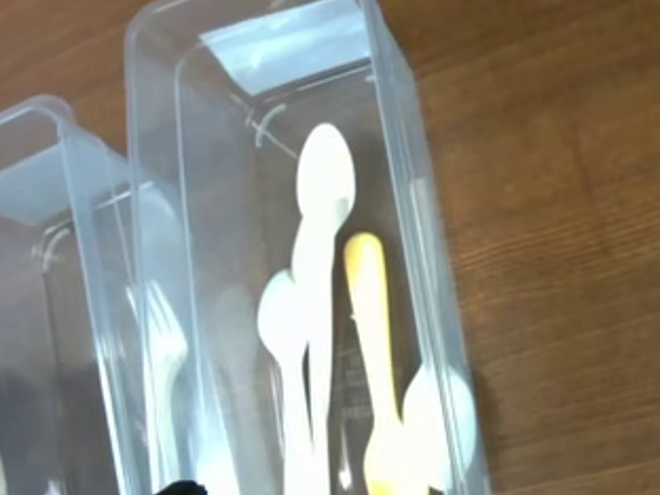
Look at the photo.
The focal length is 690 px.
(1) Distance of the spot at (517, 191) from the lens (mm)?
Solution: It's roughly 370 mm from the lens.
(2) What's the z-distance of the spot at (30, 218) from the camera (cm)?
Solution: Maybe 47.8 cm.
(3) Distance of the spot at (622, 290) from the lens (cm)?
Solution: Its depth is about 33.2 cm.
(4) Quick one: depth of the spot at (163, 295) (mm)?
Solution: Around 357 mm.
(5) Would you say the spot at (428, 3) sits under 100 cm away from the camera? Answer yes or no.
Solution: yes
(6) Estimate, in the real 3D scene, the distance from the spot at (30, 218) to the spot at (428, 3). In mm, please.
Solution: Approximately 286 mm.
